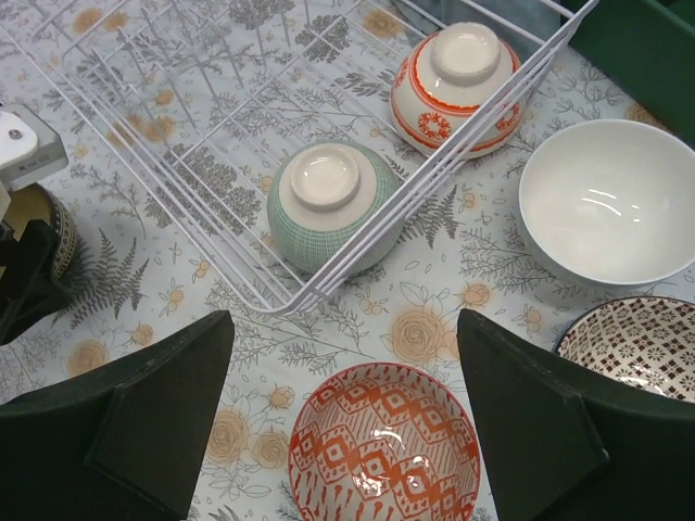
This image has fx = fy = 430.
**What depth does the camera see the surface at (324, 214) at? Answer in a sentence.**
The photo places the surface at (324, 214) at a depth of 11.5 inches.

**Going by depth from the camera, is the surface at (566, 331) the nearer one relative to the white bowl near (608, 201)? Return a boolean.**
true

**what is distance of the red patterned bowl near (382, 445) to the camera
Answer in a sentence.**
The red patterned bowl near (382, 445) appears at a camera distance of 11.9 inches.

**Does the brown patterned bowl near (641, 347) sit beyond the 20 inches mark from the camera? Return a boolean.**
false

